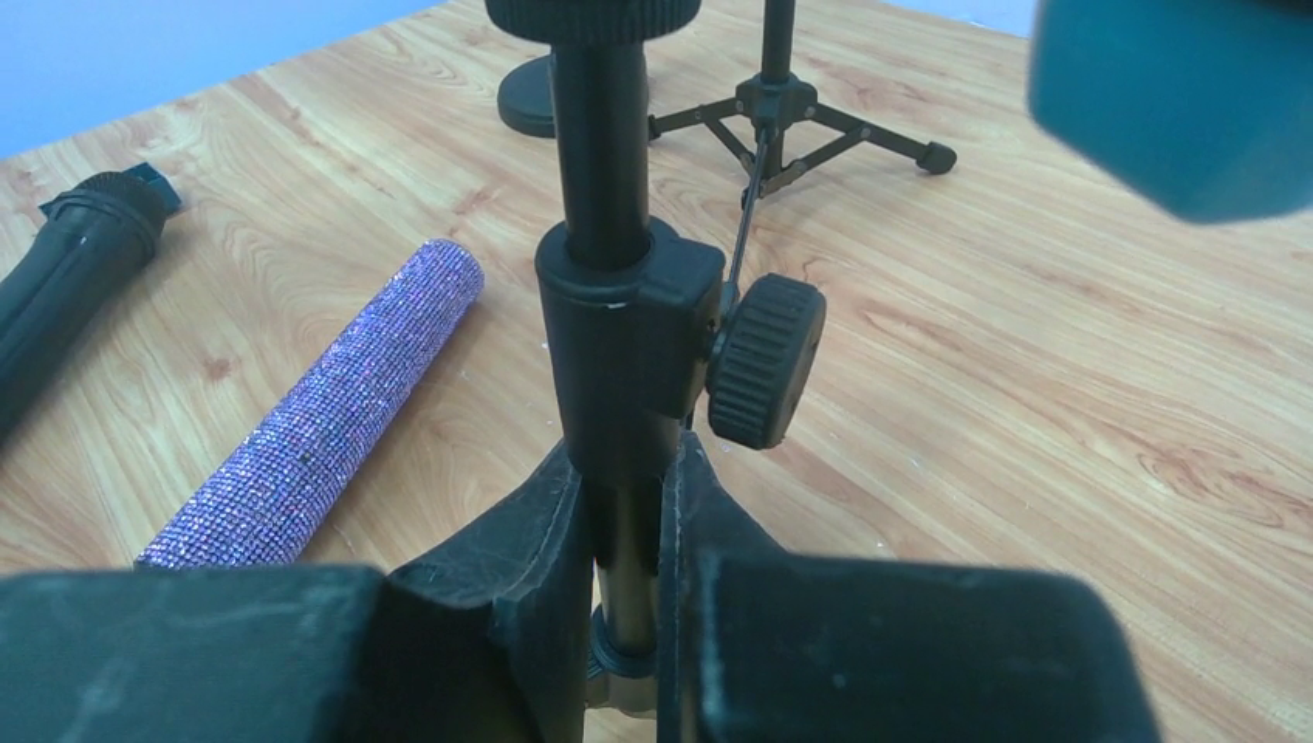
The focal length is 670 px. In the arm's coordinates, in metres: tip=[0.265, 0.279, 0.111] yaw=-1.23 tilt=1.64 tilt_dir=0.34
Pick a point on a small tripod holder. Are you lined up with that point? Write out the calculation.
Small tripod holder: pixel (788, 116)
Where the gripper would land, going straight down: (655, 634)
Error right in the image ~ 0.073 m
Error up in the image ~ 0.239 m
Image right, in the arm's axes = (cos(yaw), sin(yaw)) = (cos(-1.23), sin(-1.23)) = (0.334, -0.942)
Image up, in the arm's axes = (-sin(yaw), cos(yaw)) = (0.942, 0.334)
Move = error right * image right + error up * image up = 0.073 * (0.334, -0.942) + 0.239 * (0.942, 0.334) = (0.250, 0.011) m
New position = tip + move = (0.265, 0.279) + (0.250, 0.011) = (0.515, 0.290) m
Distance to move = sqrt(0.250**2 + 0.011**2) = 0.250 m
Lined up (within 0.02 m)? 0.250 >= 0.02, so no
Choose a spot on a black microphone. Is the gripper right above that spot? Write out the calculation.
Black microphone: pixel (70, 279)
Where the gripper would land, going straight down: (655, 634)
Error right in the image ~ -0.296 m
Error up in the image ~ 0.173 m
Image right, in the arm's axes = (cos(yaw), sin(yaw)) = (cos(-1.23), sin(-1.23)) = (0.334, -0.942)
Image up, in the arm's axes = (-sin(yaw), cos(yaw)) = (0.942, 0.334)
Move = error right * image right + error up * image up = -0.296 * (0.334, -0.942) + 0.173 * (0.942, 0.334) = (0.064, 0.337) m
New position = tip + move = (0.265, 0.279) + (0.064, 0.337) = (0.329, 0.616) m
Distance to move = sqrt(0.064**2 + 0.337**2) = 0.343 m
Lined up (within 0.02 m)? 0.343 >= 0.02, so no
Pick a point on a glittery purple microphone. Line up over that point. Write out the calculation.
Glittery purple microphone: pixel (316, 418)
Where the gripper would land, going straight down: (655, 634)
Error right in the image ~ -0.125 m
Error up in the image ~ 0.068 m
Image right, in the arm's axes = (cos(yaw), sin(yaw)) = (cos(-1.23), sin(-1.23)) = (0.334, -0.942)
Image up, in the arm's axes = (-sin(yaw), cos(yaw)) = (0.942, 0.334)
Move = error right * image right + error up * image up = -0.125 * (0.334, -0.942) + 0.068 * (0.942, 0.334) = (0.022, 0.140) m
New position = tip + move = (0.265, 0.279) + (0.022, 0.140) = (0.287, 0.419) m
Distance to move = sqrt(0.022**2 + 0.140**2) = 0.142 m
Already lined up (within 0.02 m)? 0.142 >= 0.02, so no
